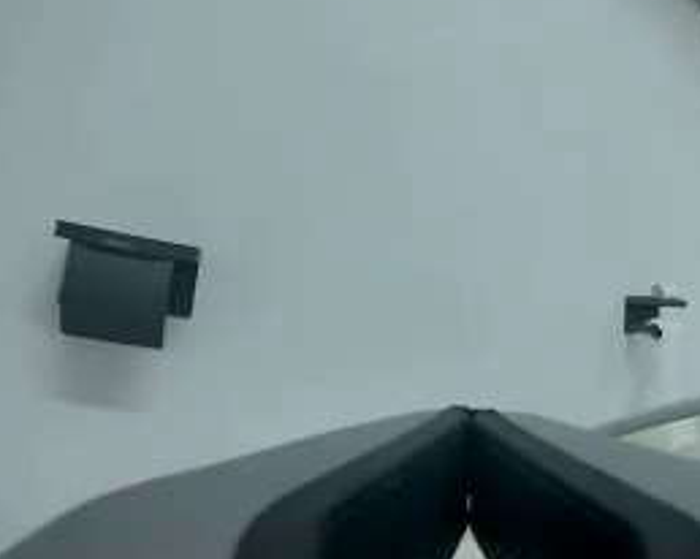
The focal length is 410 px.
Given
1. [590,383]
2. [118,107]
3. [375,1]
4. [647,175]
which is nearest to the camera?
[118,107]

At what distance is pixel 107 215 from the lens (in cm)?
56.9

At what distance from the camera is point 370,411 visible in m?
0.684

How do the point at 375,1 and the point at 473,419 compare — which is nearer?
the point at 473,419

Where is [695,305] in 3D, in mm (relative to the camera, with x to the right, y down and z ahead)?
(1080, 122, 1011)

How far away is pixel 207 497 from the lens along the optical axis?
7.8cm

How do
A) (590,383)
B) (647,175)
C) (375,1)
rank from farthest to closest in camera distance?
(647,175), (590,383), (375,1)

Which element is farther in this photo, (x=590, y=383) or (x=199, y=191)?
(x=590, y=383)

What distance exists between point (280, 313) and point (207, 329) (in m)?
0.109

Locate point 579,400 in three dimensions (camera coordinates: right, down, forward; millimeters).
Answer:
(506, 295, 833)

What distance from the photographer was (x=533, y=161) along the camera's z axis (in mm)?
793

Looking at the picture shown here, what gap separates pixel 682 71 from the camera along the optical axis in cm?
102.3

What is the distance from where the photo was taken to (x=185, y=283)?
59.1 centimetres

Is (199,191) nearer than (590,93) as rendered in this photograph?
Yes

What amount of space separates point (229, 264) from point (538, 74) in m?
0.777

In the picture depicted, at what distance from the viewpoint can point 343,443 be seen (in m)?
0.100

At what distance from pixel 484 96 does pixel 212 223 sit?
0.576 metres

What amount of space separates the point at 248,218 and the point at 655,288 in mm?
926

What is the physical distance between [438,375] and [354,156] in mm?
413

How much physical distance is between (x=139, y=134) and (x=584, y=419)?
104.0 cm

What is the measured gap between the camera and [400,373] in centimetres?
70.1

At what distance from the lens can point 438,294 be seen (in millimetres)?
723

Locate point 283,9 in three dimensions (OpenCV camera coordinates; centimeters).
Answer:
(-13.6, -45.6, 62.7)
